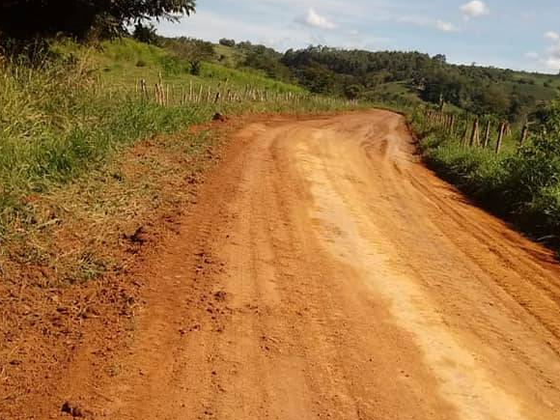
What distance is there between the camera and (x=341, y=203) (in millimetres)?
7995

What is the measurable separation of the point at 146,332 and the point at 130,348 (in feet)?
0.70

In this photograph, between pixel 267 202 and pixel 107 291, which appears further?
pixel 267 202

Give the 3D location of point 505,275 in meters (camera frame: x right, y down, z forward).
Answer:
(2.51, 0.73, 5.79)

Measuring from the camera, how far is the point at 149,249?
523 cm

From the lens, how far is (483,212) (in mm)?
9553

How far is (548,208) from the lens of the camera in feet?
27.3

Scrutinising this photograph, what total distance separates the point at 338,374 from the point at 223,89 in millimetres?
21673

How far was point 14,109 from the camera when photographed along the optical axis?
6.31 metres

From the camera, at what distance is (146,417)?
2891 mm

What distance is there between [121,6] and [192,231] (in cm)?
880

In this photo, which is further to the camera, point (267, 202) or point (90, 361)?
point (267, 202)

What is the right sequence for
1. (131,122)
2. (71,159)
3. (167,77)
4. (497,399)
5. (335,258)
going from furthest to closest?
(167,77), (131,122), (71,159), (335,258), (497,399)

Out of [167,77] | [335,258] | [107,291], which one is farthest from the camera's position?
[167,77]

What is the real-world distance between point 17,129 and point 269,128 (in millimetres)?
11394

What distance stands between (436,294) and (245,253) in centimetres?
190

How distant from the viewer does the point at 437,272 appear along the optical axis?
557cm

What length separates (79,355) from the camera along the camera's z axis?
11.3 ft

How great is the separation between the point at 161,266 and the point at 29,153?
218 centimetres

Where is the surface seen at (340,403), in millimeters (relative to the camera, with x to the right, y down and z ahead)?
(363, 1156, 3164)

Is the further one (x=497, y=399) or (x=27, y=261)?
(x=27, y=261)

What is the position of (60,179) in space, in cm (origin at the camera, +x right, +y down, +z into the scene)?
(-245, -34, 626)

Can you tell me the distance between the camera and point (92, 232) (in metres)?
5.41
